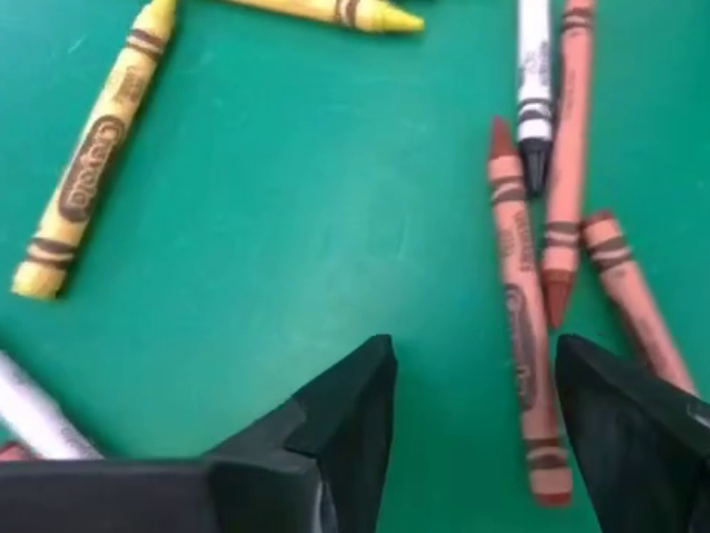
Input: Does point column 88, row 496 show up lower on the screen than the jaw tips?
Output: yes
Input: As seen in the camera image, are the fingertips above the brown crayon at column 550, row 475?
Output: yes
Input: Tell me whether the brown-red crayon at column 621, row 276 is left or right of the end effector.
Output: right
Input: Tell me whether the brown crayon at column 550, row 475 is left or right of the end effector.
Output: right
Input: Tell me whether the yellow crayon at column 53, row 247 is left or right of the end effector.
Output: left
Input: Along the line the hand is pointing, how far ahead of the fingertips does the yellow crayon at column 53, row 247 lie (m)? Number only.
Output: 0.016
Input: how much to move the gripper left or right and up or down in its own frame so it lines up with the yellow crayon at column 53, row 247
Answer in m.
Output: 0.100 to the left, 0.021 up
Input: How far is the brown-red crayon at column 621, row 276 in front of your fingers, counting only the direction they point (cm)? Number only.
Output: 1.1
